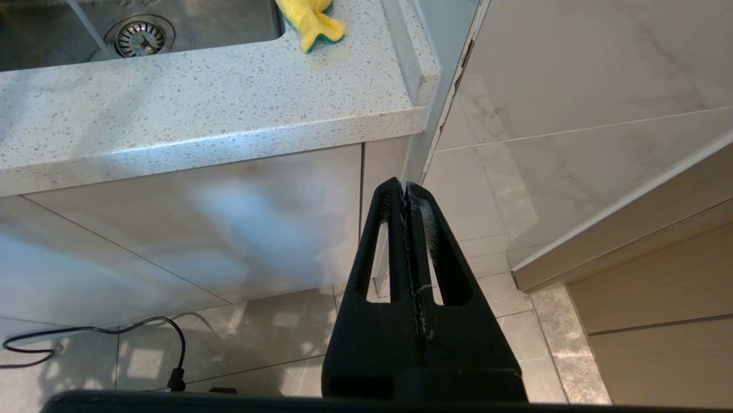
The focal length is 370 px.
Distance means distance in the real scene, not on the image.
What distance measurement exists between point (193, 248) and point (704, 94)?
2.130 feet

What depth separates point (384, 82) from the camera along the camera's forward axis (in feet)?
1.028

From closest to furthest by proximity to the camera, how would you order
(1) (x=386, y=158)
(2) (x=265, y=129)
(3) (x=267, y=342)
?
1. (2) (x=265, y=129)
2. (1) (x=386, y=158)
3. (3) (x=267, y=342)

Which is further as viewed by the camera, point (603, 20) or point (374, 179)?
point (374, 179)

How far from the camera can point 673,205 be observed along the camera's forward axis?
523 millimetres

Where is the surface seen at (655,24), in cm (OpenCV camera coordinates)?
(19.5, -12.5, 24.4)

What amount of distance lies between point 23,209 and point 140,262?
0.230 metres

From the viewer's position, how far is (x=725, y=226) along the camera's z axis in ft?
1.906

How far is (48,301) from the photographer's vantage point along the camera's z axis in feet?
2.252

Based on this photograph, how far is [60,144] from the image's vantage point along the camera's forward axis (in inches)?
11.10

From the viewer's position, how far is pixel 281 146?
1.026 feet

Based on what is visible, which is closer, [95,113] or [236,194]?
[95,113]

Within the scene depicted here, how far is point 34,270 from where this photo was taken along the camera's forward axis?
0.529 meters

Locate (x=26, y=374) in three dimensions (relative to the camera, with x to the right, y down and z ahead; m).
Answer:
(-0.958, 0.462, 1.026)

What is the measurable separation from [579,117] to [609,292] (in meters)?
0.683

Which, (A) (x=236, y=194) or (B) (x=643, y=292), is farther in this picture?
(B) (x=643, y=292)

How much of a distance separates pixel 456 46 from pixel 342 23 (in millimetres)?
128

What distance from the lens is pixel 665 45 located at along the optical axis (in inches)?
10.45

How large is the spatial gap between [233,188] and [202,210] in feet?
0.233

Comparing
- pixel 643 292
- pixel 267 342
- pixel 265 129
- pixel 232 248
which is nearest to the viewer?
pixel 265 129

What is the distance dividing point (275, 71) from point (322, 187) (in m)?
0.163

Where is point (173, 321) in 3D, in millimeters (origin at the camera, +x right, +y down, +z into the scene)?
(-548, 314, 1030)

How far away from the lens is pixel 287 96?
0.305m
